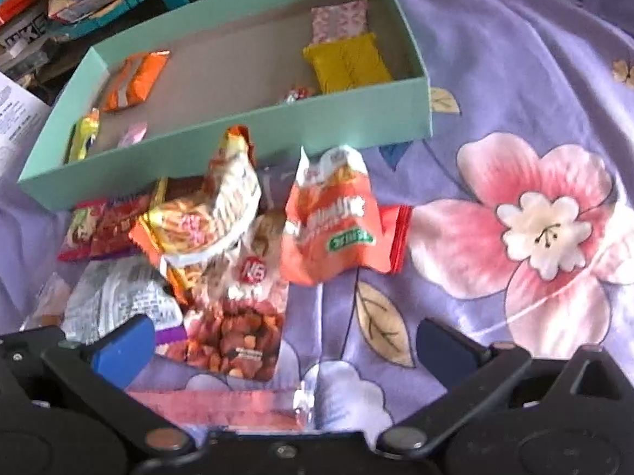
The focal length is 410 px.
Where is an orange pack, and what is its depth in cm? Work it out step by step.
Location: (332, 220)
Edges: (285, 211), (407, 224)
Size in the image = sqrt((407 - 285)**2 + (224 - 211)**2) = 123 px
Physical size ~ 7.9 cm
Depth = focal length * physical size / size in the image = 410 * 7.9 / 123 = 26.3 cm
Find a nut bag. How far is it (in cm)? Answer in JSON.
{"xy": [239, 326], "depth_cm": 25.0}
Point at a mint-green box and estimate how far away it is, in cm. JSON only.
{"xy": [305, 121], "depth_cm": 28.4}
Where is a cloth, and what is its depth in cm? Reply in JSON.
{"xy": [541, 80], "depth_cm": 28.4}
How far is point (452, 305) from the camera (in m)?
0.217
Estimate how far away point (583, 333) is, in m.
0.179
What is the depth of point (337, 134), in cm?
29.5
